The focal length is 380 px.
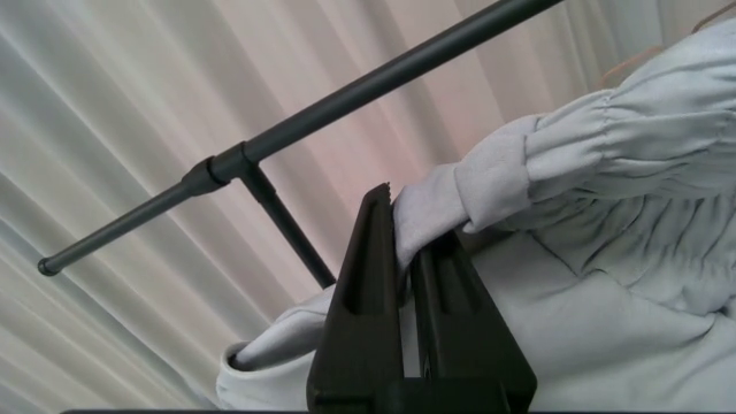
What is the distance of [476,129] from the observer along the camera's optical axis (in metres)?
1.05

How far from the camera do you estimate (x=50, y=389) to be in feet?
5.53

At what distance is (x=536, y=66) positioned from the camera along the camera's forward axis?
957mm

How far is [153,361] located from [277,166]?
1.11 meters

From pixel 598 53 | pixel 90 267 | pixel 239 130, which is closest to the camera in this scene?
pixel 598 53

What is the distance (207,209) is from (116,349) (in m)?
0.81

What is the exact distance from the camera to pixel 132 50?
102.9 centimetres

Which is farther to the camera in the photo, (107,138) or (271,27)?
(107,138)

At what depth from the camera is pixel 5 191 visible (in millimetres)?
1220

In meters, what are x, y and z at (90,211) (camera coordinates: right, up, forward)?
(-0.964, -0.006, 1.285)

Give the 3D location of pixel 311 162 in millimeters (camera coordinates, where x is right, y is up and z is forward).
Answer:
(-175, 146, 1178)

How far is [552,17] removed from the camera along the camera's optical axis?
2.889 ft

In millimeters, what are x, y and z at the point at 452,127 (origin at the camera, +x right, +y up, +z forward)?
(243, 233, 1062)

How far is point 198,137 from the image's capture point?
1.16 m

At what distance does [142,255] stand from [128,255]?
0.175 ft

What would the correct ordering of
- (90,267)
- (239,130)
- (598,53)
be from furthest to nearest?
1. (90,267)
2. (239,130)
3. (598,53)

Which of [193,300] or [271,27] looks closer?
[271,27]

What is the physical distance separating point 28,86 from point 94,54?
0.24 metres

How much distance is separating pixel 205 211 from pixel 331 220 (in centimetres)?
45.7

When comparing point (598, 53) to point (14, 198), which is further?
point (14, 198)

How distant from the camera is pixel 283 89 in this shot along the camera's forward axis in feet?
3.52

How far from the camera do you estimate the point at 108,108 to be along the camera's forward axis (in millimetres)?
1125

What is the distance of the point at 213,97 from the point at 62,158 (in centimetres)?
57.0
